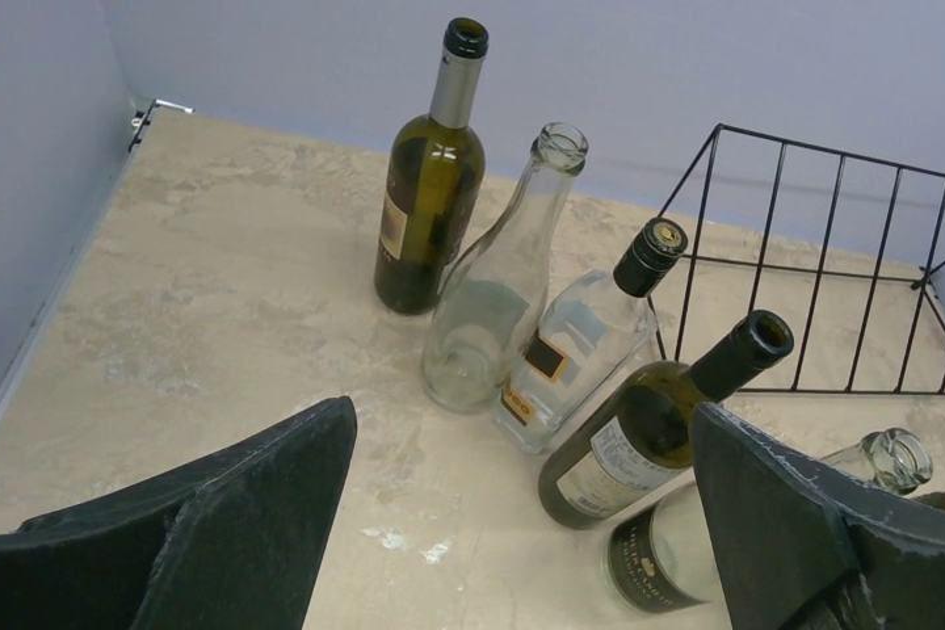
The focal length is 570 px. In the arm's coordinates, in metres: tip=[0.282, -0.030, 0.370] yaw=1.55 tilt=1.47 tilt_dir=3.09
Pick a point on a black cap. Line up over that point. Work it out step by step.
Black cap: at (466, 33)
Spot straight below the gripper: (385, 614)
Offset right in the image ≈ -0.026 m (measured in the arm's xy plane; from this camera angle, the point appears right of the landing spot)
Offset up in the image ≈ 0.293 m
Image right, in the arm's axes = (cos(yaw), sin(yaw)) = (cos(1.55), sin(1.55)) = (0.021, 1.000)
Image up, in the arm's axes = (-sin(yaw), cos(yaw)) = (-1.000, 0.021)
Move = offset right * image right + offset up * image up = -0.026 * (0.021, 1.000) + 0.293 * (-1.000, 0.021) = (-0.294, -0.020) m
Goal = tip + move = (0.282, -0.030) + (-0.294, -0.020) = (-0.012, -0.050) m
Length of the move = sqrt((-0.294)^2 + (-0.020)^2) = 0.295 m
Lined up already (within 0.02 m)? 0.295 >= 0.02, so no
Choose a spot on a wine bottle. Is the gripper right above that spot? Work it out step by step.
Wine bottle: at (625, 453)
Spot straight below the gripper: (385, 614)
Offset right in the image ≈ 0.128 m
Offset up in the image ≈ 0.081 m
Image right, in the arm's axes = (cos(yaw), sin(yaw)) = (cos(1.55), sin(1.55)) = (0.021, 1.000)
Image up, in the arm's axes = (-sin(yaw), cos(yaw)) = (-1.000, 0.021)
Move = offset right * image right + offset up * image up = 0.128 * (0.021, 1.000) + 0.081 * (-1.000, 0.021) = (-0.078, 0.130) m
Goal = tip + move = (0.282, -0.030) + (-0.078, 0.130) = (0.204, 0.100) m
Length of the move = sqrt((-0.078)^2 + 0.130^2) = 0.152 m
Lined up (within 0.02 m)? 0.152 >= 0.02, so no
